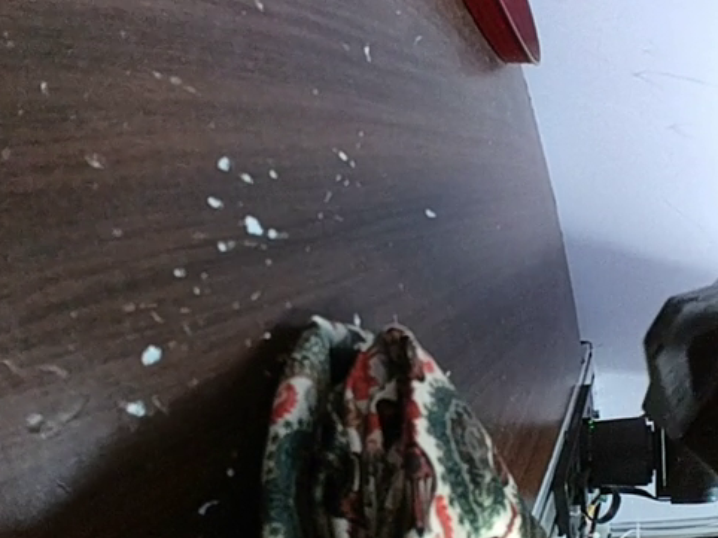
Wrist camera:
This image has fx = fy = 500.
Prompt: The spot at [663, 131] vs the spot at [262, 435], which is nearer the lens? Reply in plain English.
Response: Weighing the spot at [663, 131] against the spot at [262, 435] for camera distance, the nearer is the spot at [262, 435].

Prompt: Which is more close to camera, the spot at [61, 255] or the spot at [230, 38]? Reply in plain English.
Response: Between the spot at [61, 255] and the spot at [230, 38], the one closer to the camera is the spot at [61, 255].

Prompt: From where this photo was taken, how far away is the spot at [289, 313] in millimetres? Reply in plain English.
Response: The range from the camera to the spot at [289, 313] is 117 millimetres.

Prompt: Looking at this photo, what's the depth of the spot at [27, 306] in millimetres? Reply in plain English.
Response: Relative to the camera, the spot at [27, 306] sits at a depth of 65 millimetres.

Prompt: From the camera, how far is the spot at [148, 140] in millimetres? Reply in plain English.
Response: The camera sees the spot at [148, 140] at a depth of 90 millimetres.

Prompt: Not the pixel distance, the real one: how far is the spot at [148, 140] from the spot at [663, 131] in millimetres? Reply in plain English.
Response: The straight-line distance between the spot at [148, 140] and the spot at [663, 131] is 565 millimetres.

